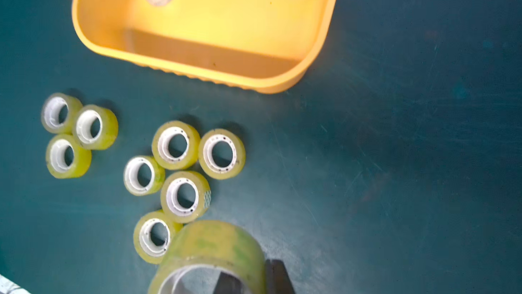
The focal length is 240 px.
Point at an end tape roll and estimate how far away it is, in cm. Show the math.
Position in the image: (60, 170)
Edges: (45, 156), (91, 156)
Size in the image = 91 - 45 = 46 px
Actual size ≈ 5.1 cm
Distance = focal length * actual size / size in the image = 240 * 5.1 / 46 = 26.6 cm
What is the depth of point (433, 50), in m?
0.225
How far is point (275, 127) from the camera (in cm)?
24.8
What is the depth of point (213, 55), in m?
0.268
